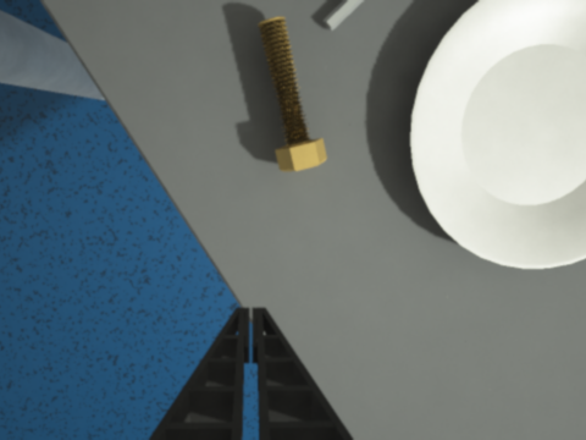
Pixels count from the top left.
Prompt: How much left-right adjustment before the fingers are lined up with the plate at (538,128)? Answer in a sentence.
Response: My estimate is 179 millimeters right.

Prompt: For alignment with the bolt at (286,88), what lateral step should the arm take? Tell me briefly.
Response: Best guess: 20 millimeters right.

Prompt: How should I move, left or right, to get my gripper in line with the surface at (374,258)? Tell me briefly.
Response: Right.

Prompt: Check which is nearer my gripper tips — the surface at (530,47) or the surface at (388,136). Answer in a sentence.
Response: The surface at (388,136) is nearer.

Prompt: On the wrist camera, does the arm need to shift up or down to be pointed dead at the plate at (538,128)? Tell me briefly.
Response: Up, in its own frame.

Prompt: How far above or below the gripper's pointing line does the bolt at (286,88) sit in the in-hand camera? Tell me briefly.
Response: 87 millimeters up in the tool frame.

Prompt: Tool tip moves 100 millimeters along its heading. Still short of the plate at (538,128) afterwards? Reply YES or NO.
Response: YES

